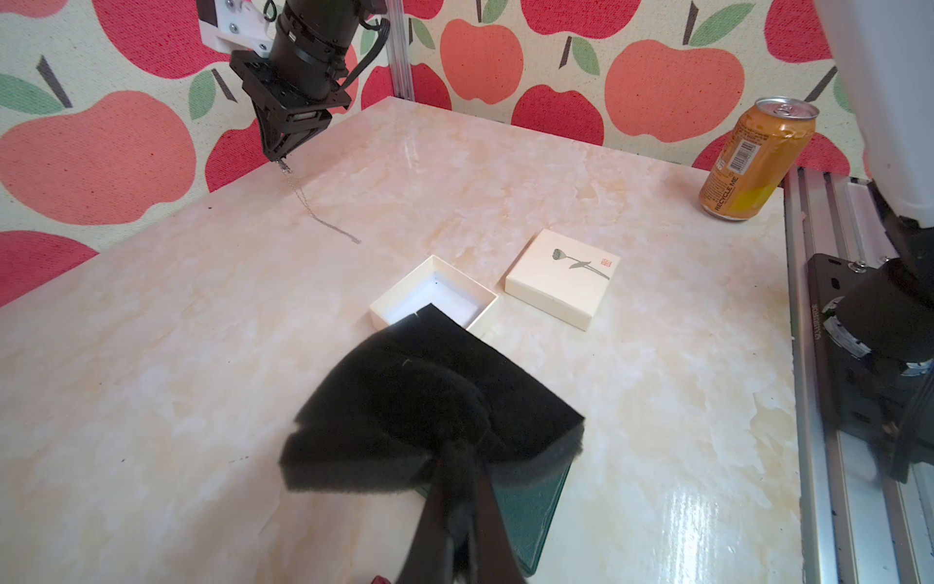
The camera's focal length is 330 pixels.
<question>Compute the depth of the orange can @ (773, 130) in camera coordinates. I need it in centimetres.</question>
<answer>around 32.7 cm</answer>
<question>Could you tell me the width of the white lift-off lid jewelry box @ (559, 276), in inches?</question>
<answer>around 3.4 in</answer>
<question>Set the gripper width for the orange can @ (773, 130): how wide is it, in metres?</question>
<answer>around 0.067 m</answer>
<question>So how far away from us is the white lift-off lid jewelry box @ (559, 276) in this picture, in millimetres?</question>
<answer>around 323 mm</answer>
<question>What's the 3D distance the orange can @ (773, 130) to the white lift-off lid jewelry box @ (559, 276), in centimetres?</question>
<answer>around 25.6 cm</answer>
